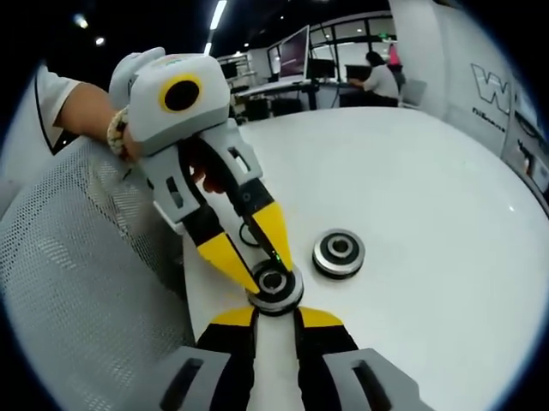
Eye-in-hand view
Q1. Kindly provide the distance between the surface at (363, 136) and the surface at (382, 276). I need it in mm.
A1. 333 millimeters.

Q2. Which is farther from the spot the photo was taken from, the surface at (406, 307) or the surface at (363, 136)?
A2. The surface at (363, 136).

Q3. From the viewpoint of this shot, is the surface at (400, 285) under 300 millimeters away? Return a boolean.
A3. True

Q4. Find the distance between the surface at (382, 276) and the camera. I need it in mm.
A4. 127 millimeters.

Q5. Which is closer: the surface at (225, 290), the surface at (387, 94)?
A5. The surface at (225, 290).

